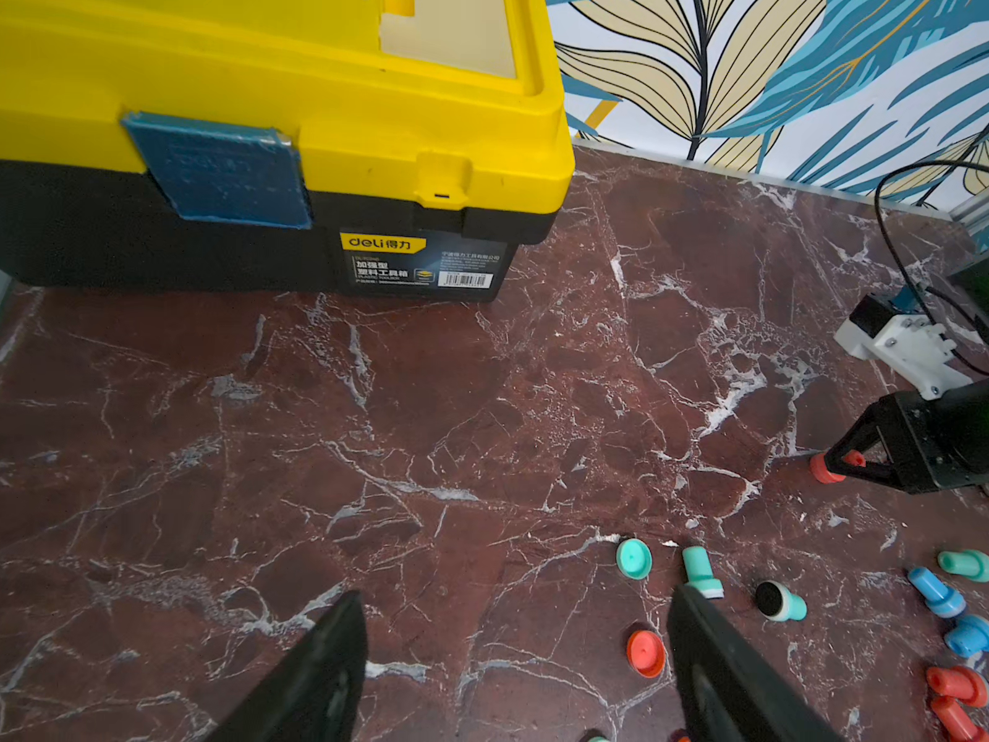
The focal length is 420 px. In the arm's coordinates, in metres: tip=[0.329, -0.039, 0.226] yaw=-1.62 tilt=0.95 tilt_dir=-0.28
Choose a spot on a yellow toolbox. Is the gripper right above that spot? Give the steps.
Yellow toolbox: at (159, 143)
Where the gripper would land: (425, 590)
Gap right in the image ≈ -0.147 m
Gap up in the image ≈ 0.170 m
Image right, in the arm's axes = (cos(yaw), sin(yaw)) = (cos(-1.62), sin(-1.62)) = (-0.049, -0.999)
Image up, in the arm's axes = (-sin(yaw), cos(yaw)) = (0.999, -0.049)
Move = gap right × image right + gap up × image up = -0.147 × (-0.049, -0.999) + 0.170 × (0.999, -0.049) = (0.177, 0.139) m
Target = tip + move = (0.329, -0.039) + (0.177, 0.139) = (0.506, 0.100) m
Distance to move = √(0.177² + 0.139²) = 0.225 m
Lined up (within 0.02 m)? 0.225 ≥ 0.02, so no
